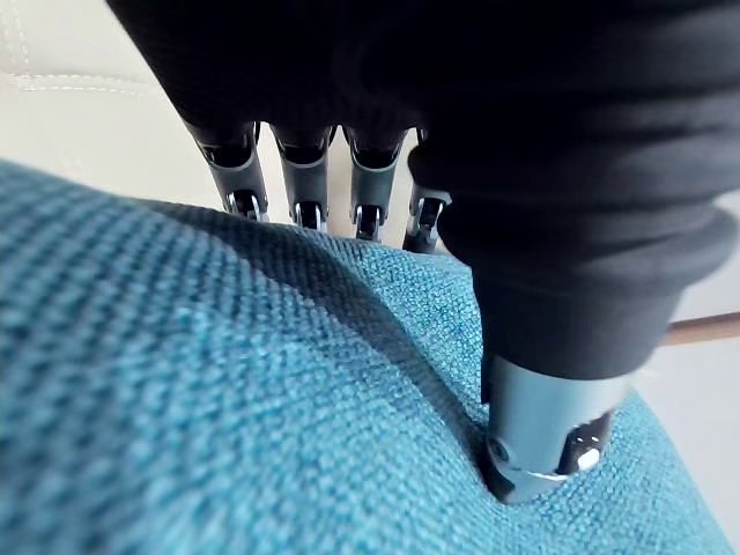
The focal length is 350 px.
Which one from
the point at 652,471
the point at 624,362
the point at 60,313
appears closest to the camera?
the point at 60,313

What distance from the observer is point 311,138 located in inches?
4.75

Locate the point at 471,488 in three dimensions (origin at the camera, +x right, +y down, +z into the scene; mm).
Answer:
(23, 50, 88)

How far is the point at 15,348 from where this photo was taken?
0.046 metres

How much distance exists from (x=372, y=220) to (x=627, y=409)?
12.8cm

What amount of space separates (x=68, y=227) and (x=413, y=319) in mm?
89

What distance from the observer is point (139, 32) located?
68 millimetres

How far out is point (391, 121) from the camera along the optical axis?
7.9cm

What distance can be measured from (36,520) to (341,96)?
0.270 ft

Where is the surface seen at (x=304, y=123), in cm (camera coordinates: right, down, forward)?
(-1.9, -4.1, 8.8)

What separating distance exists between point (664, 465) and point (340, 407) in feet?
0.428

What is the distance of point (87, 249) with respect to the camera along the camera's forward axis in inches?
2.41

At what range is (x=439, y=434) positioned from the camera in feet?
0.299

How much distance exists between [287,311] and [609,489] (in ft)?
0.372

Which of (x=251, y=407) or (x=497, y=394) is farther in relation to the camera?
(x=497, y=394)

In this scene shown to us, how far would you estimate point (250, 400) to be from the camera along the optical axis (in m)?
0.062

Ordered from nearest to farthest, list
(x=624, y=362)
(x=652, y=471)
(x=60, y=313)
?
(x=60, y=313), (x=624, y=362), (x=652, y=471)

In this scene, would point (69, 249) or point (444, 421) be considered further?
point (444, 421)

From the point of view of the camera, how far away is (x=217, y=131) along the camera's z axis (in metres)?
0.100

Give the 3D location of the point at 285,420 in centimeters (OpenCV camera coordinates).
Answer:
(-1.7, 2.4, 6.4)

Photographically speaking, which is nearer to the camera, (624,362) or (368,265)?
(624,362)

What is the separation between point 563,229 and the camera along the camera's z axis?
0.194 ft
